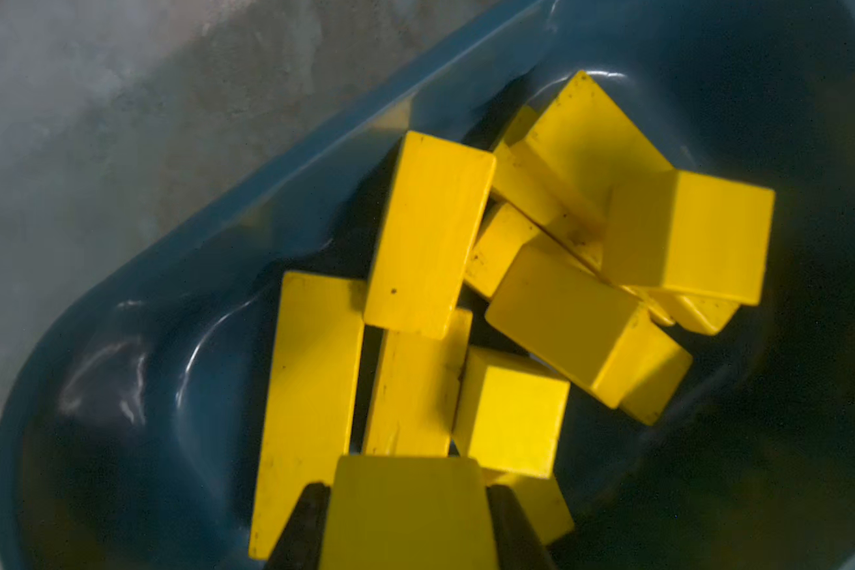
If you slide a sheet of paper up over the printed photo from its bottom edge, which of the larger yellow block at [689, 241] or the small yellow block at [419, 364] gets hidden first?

The small yellow block

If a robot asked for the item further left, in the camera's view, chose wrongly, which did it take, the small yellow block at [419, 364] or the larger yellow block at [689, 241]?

The larger yellow block

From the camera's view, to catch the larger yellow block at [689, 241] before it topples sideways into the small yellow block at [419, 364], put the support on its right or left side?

Left

